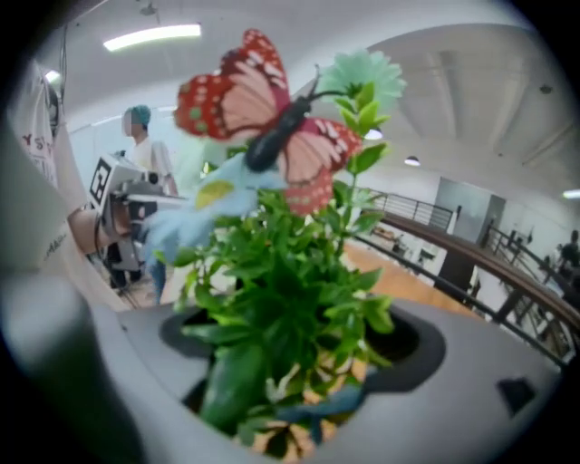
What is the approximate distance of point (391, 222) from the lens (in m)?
0.62

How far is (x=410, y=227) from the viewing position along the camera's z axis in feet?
1.80

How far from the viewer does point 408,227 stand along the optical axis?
21.87 inches

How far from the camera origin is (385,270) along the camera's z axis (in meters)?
0.54
